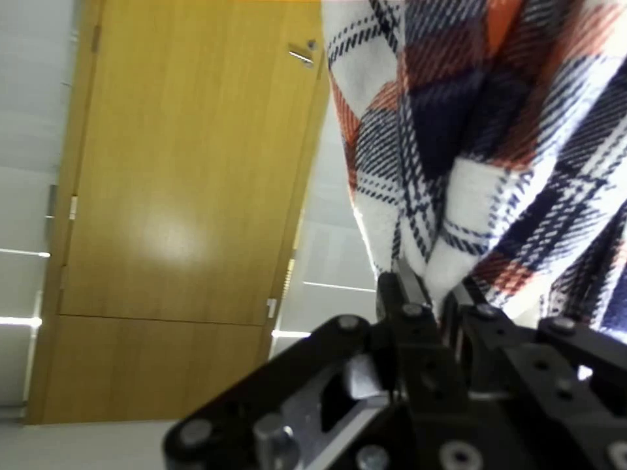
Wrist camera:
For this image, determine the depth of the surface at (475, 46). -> 5.2 in
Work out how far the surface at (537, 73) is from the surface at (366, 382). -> 3.7 in
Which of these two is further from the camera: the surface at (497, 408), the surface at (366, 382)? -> The surface at (366, 382)
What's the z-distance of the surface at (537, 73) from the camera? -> 5.0 in
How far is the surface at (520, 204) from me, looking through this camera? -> 5.2 in
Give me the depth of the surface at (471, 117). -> 5.4 in
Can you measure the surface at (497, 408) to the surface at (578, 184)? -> 3.0 in
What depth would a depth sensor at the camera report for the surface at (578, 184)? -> 5.3 in
